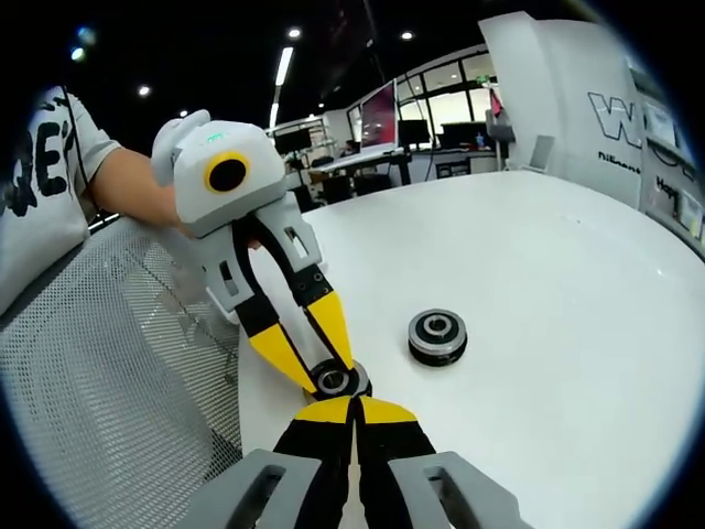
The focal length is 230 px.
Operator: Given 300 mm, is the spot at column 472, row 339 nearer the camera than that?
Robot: yes
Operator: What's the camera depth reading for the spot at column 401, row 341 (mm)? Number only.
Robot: 176
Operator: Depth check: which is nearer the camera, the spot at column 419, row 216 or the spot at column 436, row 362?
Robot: spot at column 436, row 362
